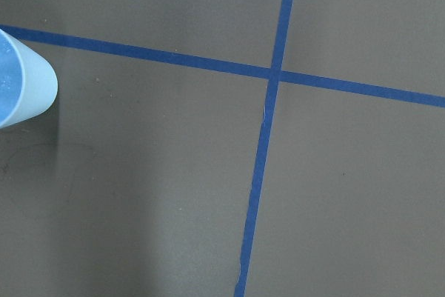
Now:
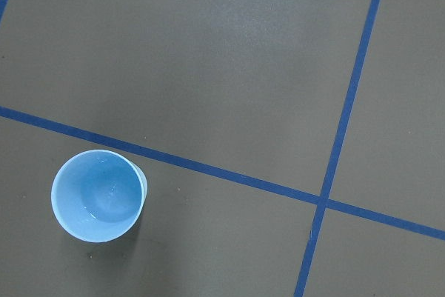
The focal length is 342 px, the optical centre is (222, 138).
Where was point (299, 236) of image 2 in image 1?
[251, 118]
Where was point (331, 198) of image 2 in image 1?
[284, 70]
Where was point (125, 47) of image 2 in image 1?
out of view
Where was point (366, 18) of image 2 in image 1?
out of view
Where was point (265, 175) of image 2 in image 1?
[201, 50]
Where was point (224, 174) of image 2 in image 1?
[151, 54]
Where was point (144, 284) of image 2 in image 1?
[75, 194]
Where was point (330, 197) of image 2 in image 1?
[283, 68]
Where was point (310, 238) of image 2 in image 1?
[264, 119]
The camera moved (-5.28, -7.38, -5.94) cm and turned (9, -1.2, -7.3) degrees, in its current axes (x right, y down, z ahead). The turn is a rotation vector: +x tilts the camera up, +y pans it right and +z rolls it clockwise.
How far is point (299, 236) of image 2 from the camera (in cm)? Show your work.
In image 1: (251, 118)
Lens distortion: small
With the camera's turn undone = (251, 118) rotated by (-9, 1.2, 7.3) degrees = (257, 176)
Shift in y = 176 - 236 = -60 px
Pixels from centre = 176 - 138 = 38 px
Depth = (focal length * move down - pixels from centre * move ahead) / shift = (342 * (-7.38) - 38 * (-5.94)) / (-60) = (-2523.96 - (-225.72)) / (-60) = -2298.24 / (-60) = 38.3 cm
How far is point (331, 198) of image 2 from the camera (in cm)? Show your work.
In image 1: (284, 70)
Lens distortion: small
With the camera's turn undone = (284, 70) rotated by (-9, 1.2, 7.3) degrees = (295, 133)
Shift in y = 133 - 198 = -65 px
Pixels from centre = 133 - 138 = -5 px
Depth = (focal length * move down - pixels from centre * move ahead) / shift = (342 * (-7.38) - (-5) * (-5.94)) / (-65) = (-2523.96 - 29.7) / (-65) = -2553.66 / (-65) = 39.3 cm
